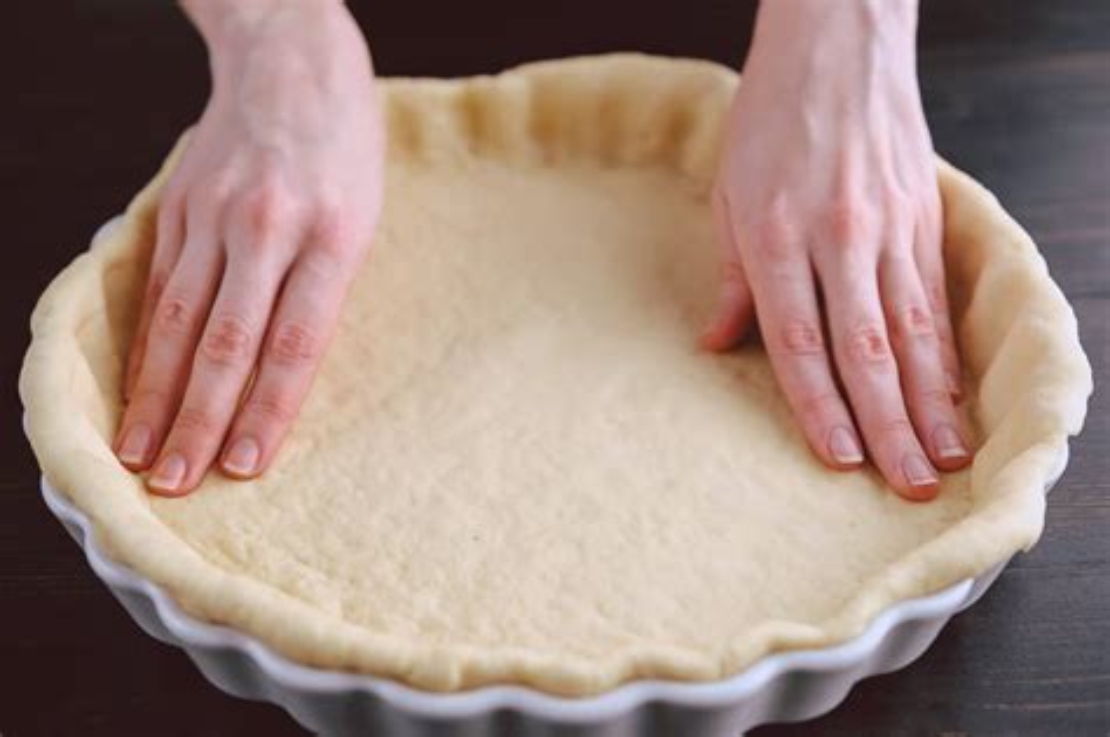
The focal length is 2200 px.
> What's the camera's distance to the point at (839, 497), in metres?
It's roughly 0.590m from the lens.
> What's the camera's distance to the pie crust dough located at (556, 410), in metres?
It's roughly 0.620m from the lens.
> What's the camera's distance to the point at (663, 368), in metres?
It's roughly 0.635m from the lens.
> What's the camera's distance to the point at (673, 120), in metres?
It's roughly 0.709m from the lens.
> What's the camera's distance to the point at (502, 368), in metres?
It's roughly 0.636m from the lens.
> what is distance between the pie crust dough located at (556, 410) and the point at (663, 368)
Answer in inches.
Around 1.4in, point to point.
